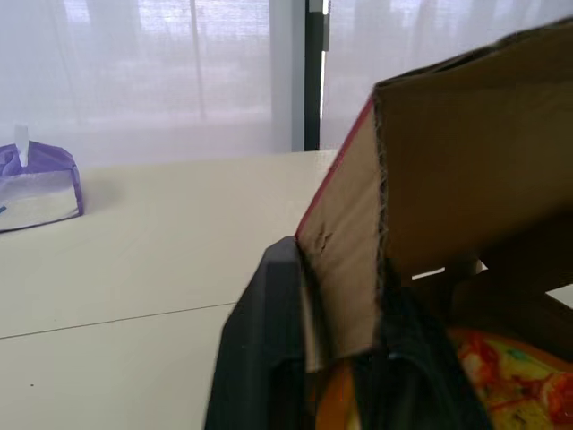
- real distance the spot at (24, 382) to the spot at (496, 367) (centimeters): 30.2
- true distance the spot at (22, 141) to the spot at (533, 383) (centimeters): 59.5
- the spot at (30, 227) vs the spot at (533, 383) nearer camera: spot at (533, 383)
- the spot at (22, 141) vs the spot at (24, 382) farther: spot at (22, 141)
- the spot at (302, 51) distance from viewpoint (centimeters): 78.8
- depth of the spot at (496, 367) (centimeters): 21.7
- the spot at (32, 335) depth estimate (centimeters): 26.3
